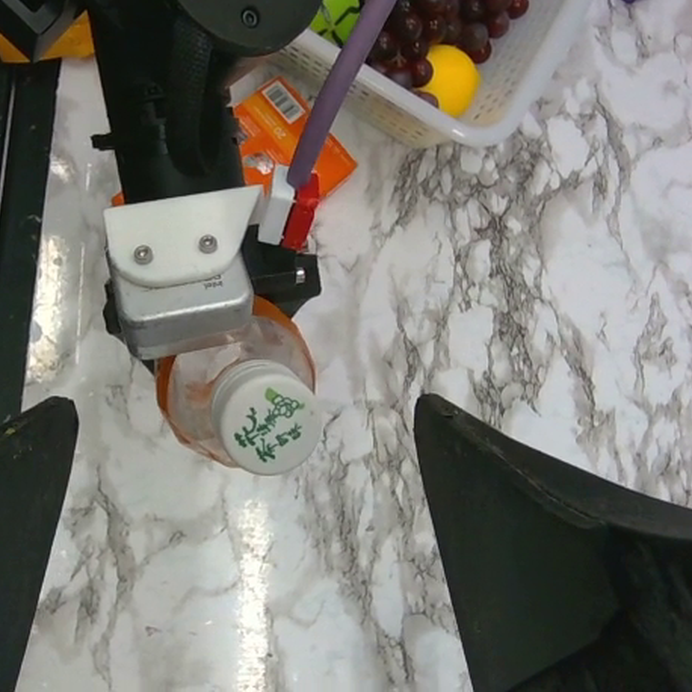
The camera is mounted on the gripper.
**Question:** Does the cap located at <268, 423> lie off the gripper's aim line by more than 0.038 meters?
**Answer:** no

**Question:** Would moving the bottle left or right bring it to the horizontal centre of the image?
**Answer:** right

